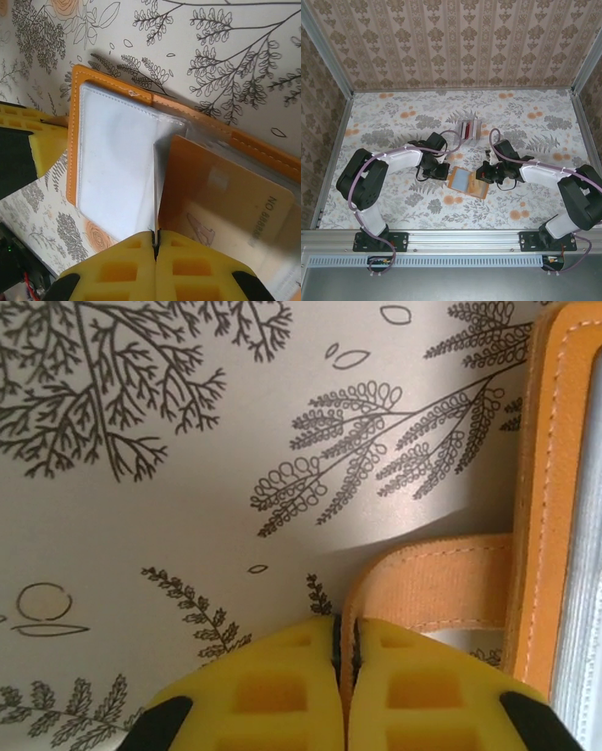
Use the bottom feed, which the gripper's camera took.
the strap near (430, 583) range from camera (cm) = 9.1
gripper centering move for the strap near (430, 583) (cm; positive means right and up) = (1.6, 1.2)
